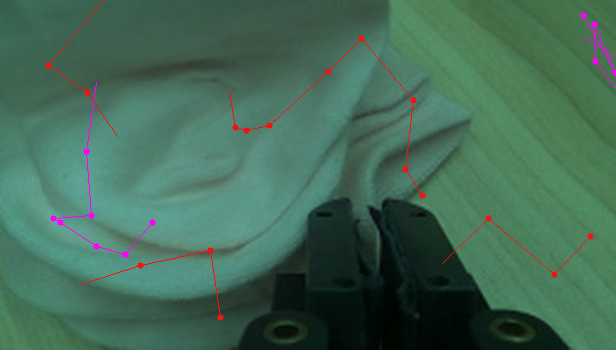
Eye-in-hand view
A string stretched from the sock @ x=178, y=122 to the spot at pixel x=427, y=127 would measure 2.1 inches.
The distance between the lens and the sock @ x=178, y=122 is 3.9 inches.
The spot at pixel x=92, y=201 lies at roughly 3.6 inches from the camera.
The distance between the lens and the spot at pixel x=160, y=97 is 3.9 inches.
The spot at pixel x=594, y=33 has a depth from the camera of 6.1 inches.
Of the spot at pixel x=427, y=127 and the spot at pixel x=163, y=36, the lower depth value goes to the spot at pixel x=163, y=36.
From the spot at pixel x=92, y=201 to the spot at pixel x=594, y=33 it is 5.6 inches.
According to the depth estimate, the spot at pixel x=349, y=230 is 3.4 inches from the camera.
